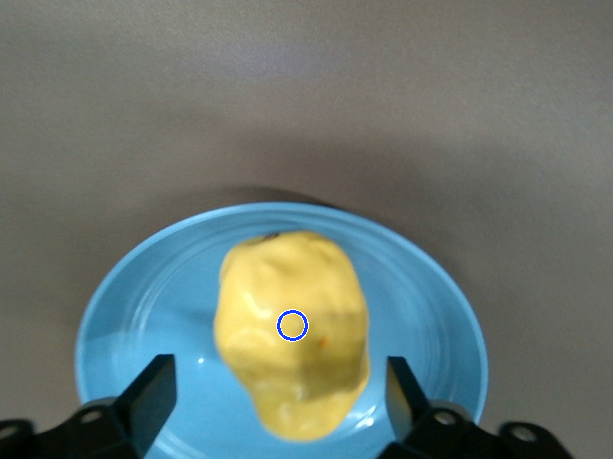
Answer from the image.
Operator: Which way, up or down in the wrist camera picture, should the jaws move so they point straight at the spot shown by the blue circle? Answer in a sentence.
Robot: To face the spot shown by the blue circle head-on, the arm should shift in its camera frame up.
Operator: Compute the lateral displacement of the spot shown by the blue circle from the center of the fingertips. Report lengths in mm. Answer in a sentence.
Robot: Measured sideways from the fingers, the position of the spot shown by the blue circle is 5 mm to the right.
